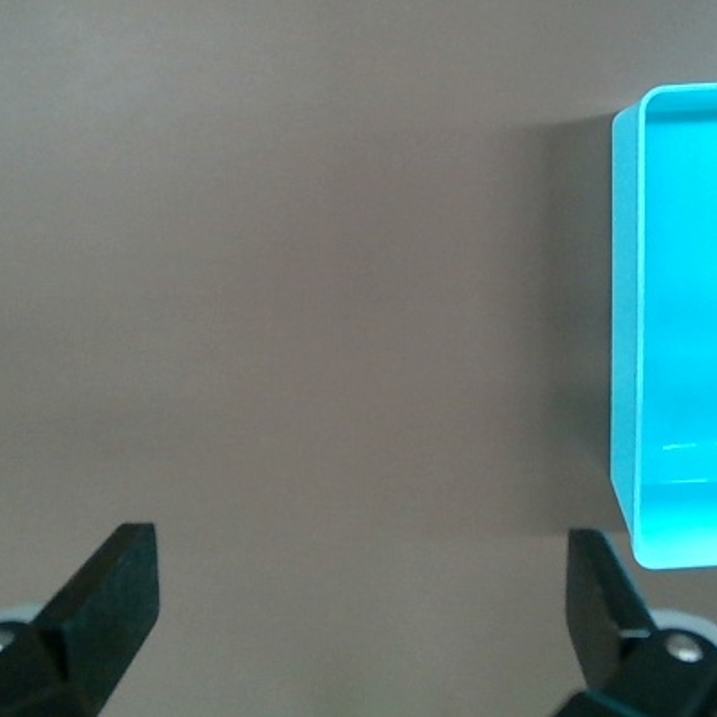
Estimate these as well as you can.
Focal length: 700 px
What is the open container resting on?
On a plain greyish-brown surface.
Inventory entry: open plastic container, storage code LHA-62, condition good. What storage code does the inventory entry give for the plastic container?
The storage code is LHA-62.
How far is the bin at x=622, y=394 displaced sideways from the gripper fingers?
16.6 cm to the right
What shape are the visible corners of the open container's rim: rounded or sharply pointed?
The visible corners are rounded.
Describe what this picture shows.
Two black gripper fingers are seen above a plain greyish-brown surface, with part of a bright blue open container at the right edge.
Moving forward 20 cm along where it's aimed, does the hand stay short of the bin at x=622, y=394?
Yes
